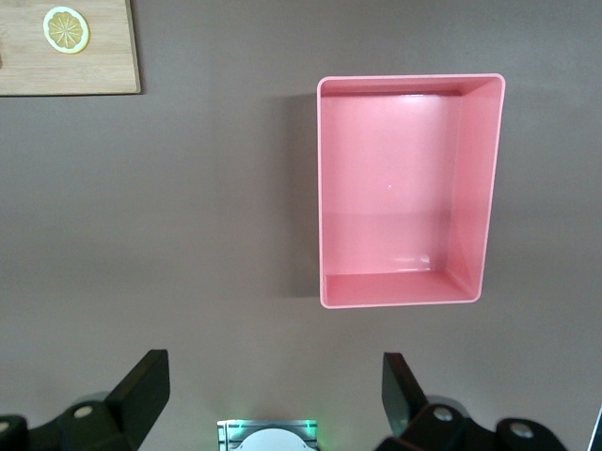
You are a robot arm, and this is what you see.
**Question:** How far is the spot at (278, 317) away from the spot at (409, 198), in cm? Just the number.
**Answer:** 30.6

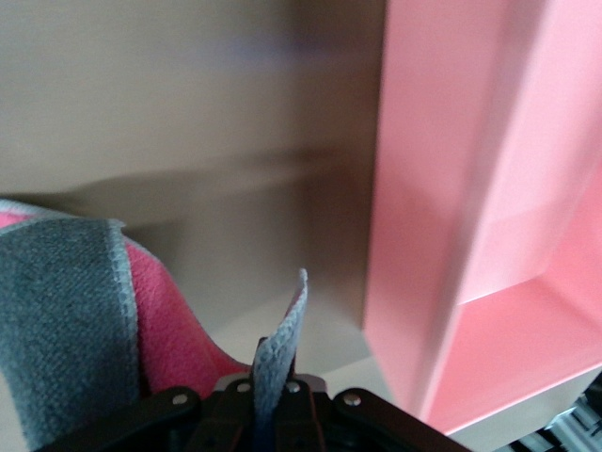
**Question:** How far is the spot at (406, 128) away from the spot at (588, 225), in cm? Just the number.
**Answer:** 26.8

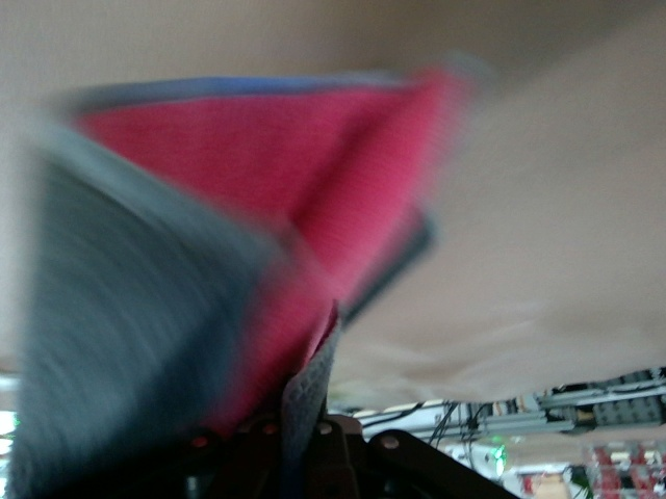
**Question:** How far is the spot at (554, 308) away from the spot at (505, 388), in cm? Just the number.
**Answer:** 35.6

